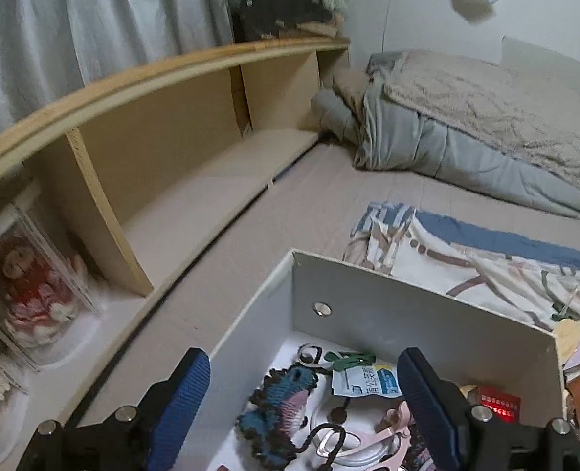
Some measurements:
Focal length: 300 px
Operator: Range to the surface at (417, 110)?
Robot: 602 millimetres
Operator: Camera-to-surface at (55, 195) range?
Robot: 322 millimetres
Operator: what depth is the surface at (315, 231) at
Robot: 504 millimetres
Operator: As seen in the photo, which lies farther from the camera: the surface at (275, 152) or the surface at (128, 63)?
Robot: The surface at (275, 152)
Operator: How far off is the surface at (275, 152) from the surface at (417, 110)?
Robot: 364 millimetres
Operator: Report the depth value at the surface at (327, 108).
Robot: 736 millimetres
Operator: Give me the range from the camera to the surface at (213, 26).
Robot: 750 millimetres
